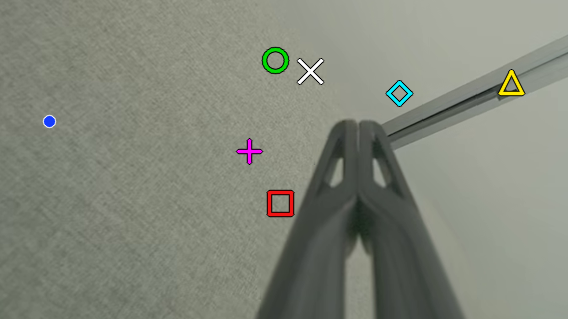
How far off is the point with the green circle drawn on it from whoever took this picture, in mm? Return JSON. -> {"value_mm": 329}
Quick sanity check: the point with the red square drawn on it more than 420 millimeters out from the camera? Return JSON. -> {"value": false}
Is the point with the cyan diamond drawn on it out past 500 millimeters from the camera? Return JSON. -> {"value": true}
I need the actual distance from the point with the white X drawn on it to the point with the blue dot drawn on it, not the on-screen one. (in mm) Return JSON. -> {"value_mm": 228}
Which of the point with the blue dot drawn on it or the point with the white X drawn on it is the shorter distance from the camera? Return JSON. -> {"value": "point with the blue dot drawn on it"}
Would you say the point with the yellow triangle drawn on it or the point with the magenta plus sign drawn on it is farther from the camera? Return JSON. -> {"value": "point with the yellow triangle drawn on it"}
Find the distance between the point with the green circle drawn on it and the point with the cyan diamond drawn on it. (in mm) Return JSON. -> {"value_mm": 449}
